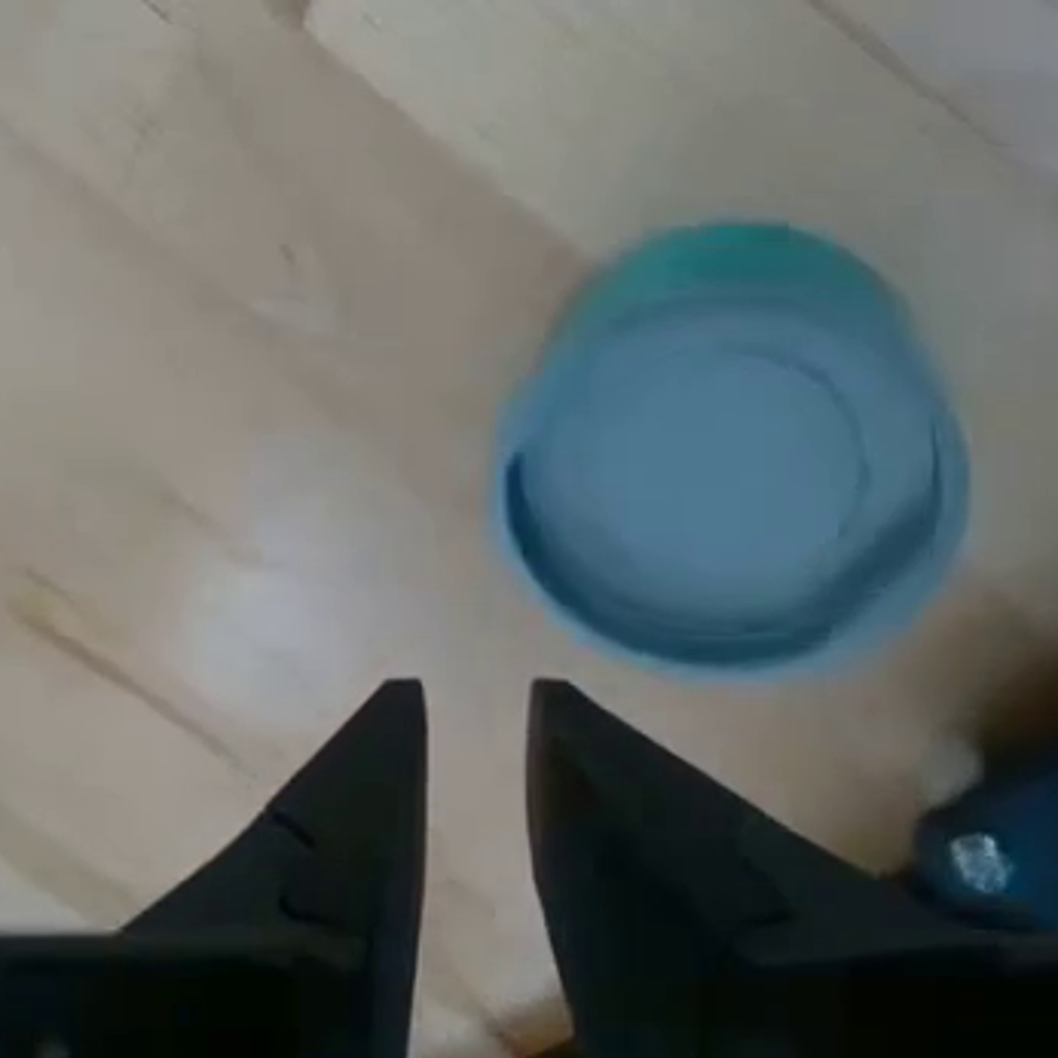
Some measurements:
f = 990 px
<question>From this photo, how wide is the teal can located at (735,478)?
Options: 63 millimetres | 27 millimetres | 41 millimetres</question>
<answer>63 millimetres</answer>
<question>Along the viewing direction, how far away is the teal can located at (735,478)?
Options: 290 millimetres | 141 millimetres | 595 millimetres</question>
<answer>141 millimetres</answer>
